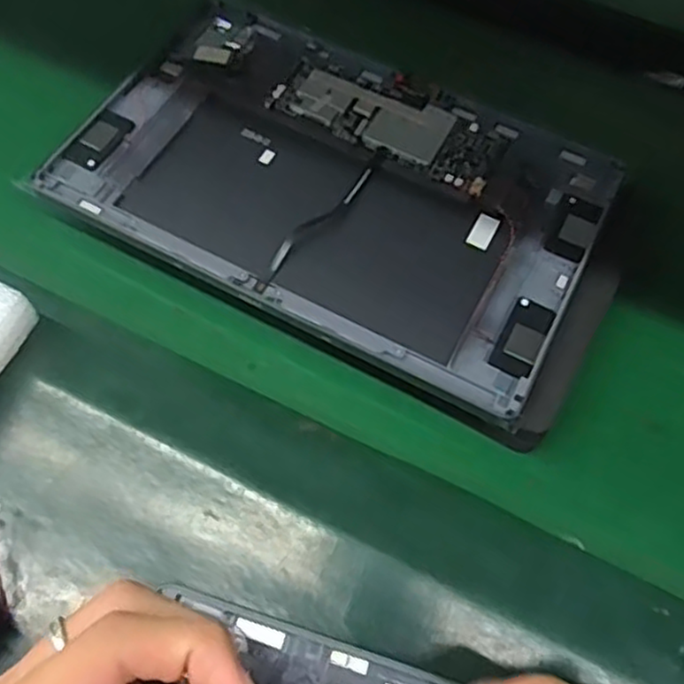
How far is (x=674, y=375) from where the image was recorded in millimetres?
349

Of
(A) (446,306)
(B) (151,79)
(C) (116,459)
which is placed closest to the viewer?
(C) (116,459)

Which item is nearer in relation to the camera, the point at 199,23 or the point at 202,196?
the point at 202,196

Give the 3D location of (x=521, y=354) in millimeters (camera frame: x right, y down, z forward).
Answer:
(78, 5, 311)

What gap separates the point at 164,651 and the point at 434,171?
261 millimetres

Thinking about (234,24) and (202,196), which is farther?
(234,24)

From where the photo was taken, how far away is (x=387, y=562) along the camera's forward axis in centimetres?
28.4

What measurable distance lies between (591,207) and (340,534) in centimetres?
20.1

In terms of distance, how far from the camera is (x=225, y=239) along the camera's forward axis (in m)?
0.33

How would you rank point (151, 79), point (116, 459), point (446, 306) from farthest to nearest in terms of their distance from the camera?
1. point (151, 79)
2. point (446, 306)
3. point (116, 459)

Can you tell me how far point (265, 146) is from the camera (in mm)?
361

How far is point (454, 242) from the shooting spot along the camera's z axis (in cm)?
34.2

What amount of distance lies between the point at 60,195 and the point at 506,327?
8.53 inches

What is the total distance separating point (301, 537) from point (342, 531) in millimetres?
17

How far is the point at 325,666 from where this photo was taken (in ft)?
0.80

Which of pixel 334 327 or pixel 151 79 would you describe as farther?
pixel 151 79

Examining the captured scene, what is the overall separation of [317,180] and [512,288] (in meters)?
0.11

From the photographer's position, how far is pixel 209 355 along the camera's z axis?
1.063 ft

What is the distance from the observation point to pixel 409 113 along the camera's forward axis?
374mm

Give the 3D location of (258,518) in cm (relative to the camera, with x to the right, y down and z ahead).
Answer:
(-3.4, 7.2, 28.6)

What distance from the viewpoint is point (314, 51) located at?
0.39m

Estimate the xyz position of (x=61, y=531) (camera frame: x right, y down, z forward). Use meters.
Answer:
(-0.115, 0.077, 0.283)

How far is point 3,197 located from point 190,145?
0.335ft
